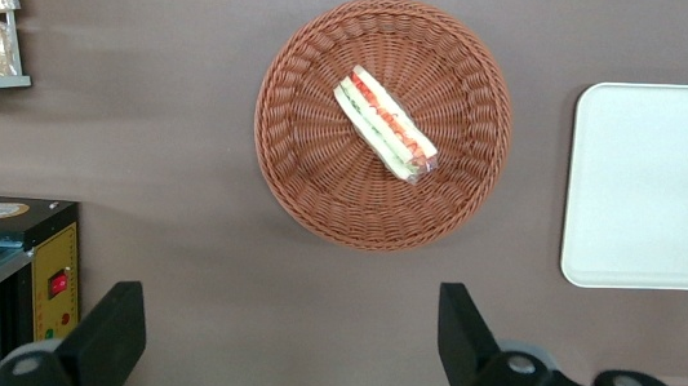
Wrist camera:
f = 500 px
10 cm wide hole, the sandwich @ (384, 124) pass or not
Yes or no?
yes
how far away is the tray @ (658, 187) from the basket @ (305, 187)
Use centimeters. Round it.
45
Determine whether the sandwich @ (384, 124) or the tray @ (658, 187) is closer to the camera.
sandwich
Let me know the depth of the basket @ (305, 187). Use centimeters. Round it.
62
